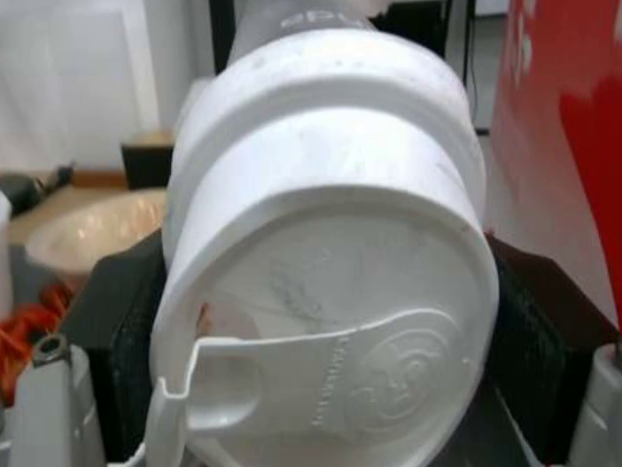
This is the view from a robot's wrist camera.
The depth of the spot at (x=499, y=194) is 31.8 cm.
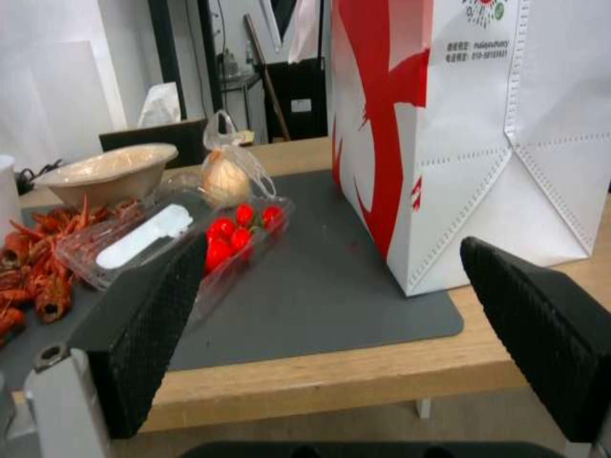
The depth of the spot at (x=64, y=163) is 79.4 cm.
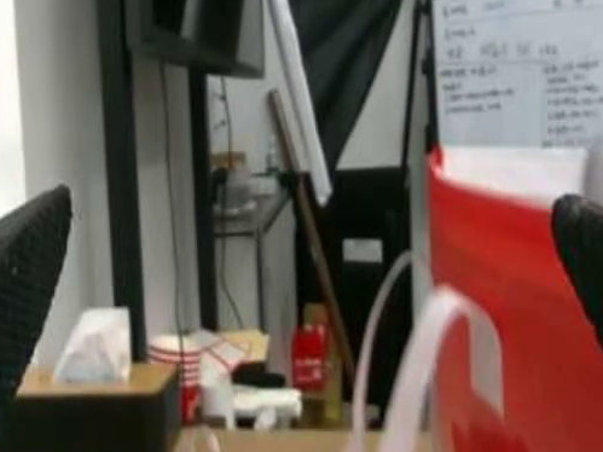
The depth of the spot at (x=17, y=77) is 77.1 cm.
